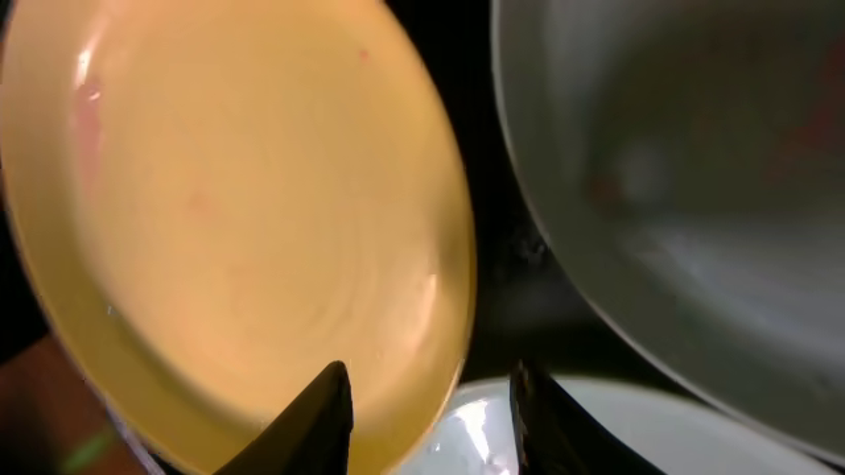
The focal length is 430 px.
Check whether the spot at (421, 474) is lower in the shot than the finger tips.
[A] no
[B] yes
B
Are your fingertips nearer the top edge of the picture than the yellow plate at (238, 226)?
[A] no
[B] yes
A
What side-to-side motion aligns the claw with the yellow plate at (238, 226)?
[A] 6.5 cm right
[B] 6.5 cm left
B
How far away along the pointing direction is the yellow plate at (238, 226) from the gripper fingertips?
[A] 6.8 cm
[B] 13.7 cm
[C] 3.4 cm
A
